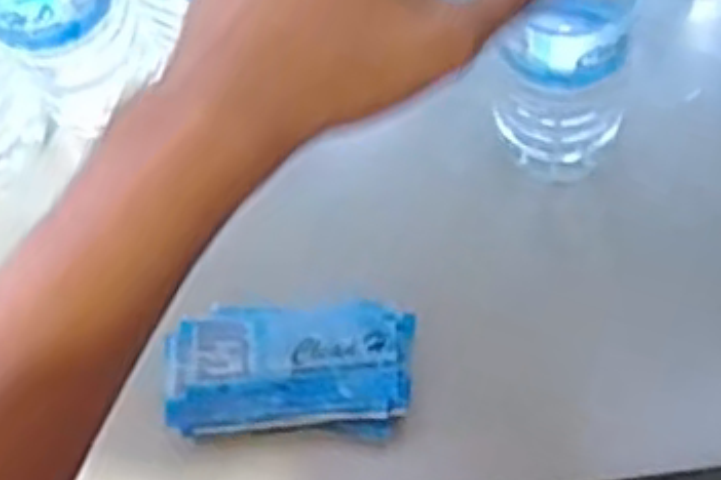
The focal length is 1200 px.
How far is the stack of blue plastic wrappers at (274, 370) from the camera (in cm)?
56.9
